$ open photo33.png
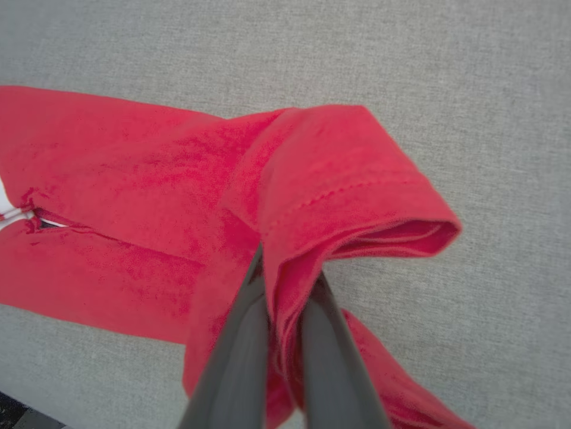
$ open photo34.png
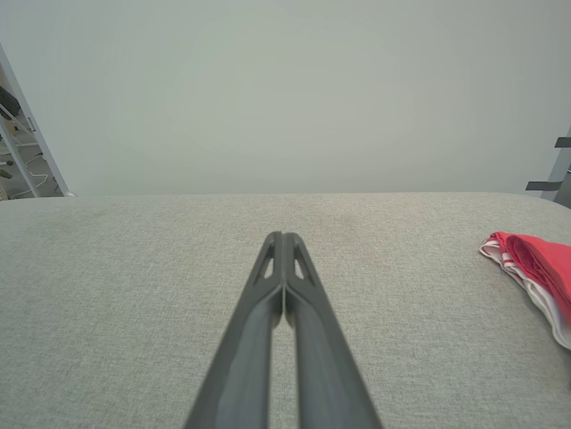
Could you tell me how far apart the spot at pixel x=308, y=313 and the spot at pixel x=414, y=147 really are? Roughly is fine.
24 inches
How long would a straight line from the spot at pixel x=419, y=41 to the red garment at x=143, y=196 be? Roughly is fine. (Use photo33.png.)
8 inches
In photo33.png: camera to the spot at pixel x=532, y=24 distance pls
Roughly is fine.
7 inches
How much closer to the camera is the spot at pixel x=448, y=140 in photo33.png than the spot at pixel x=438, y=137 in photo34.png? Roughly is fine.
17 inches
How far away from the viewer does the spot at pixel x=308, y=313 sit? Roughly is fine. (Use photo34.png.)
3 inches
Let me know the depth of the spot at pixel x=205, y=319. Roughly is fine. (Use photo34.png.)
10 inches
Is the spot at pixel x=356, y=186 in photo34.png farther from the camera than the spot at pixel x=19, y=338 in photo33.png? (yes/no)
yes
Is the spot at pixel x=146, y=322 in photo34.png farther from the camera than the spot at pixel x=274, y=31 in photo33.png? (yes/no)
yes
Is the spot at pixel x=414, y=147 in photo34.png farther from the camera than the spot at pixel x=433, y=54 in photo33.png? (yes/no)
yes
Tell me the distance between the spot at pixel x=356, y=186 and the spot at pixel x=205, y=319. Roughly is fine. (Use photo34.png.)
20 inches
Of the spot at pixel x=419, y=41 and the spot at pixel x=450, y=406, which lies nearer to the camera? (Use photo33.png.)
the spot at pixel x=450, y=406
